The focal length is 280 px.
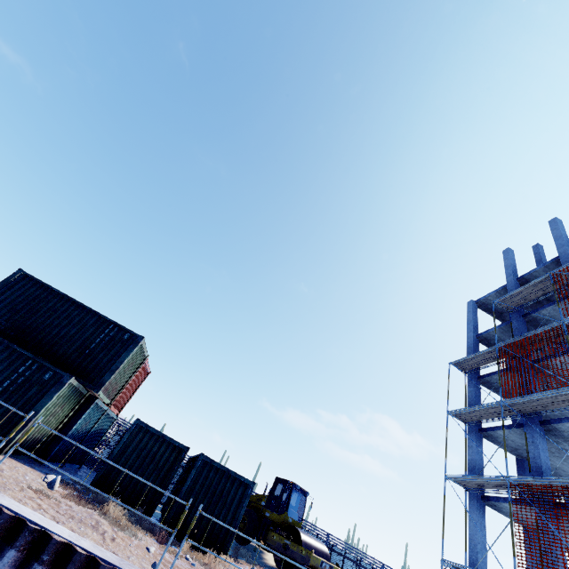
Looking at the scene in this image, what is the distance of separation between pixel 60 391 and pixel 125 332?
3.22 m

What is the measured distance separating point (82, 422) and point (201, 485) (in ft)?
18.2

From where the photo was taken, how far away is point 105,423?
47.4 ft

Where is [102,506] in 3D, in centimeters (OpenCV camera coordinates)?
(-516, 630, 808)

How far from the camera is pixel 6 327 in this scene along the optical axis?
10.9 metres

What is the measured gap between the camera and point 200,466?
1087cm

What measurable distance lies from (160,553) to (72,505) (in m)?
2.60

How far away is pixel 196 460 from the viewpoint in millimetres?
11000

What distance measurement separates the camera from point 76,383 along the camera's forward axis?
10.1 metres

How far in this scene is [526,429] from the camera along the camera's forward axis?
54.0ft

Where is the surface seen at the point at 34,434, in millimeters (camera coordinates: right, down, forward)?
(-8247, 4937, 9375)

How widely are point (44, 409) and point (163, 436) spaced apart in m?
4.15

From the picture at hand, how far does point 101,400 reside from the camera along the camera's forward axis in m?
12.3

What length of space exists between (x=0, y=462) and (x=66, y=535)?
6.47 ft

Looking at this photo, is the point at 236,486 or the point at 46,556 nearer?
the point at 46,556

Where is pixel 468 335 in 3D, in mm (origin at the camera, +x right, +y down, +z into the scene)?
(16002, 4456, 24797)

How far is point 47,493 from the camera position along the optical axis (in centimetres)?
733

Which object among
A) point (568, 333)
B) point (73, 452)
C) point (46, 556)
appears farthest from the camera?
point (568, 333)

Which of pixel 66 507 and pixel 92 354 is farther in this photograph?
pixel 92 354

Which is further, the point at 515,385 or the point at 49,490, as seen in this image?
the point at 515,385

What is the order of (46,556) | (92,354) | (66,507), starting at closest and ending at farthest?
1. (46,556)
2. (66,507)
3. (92,354)

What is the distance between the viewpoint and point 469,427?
19891 mm

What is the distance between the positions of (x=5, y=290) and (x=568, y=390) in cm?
2583
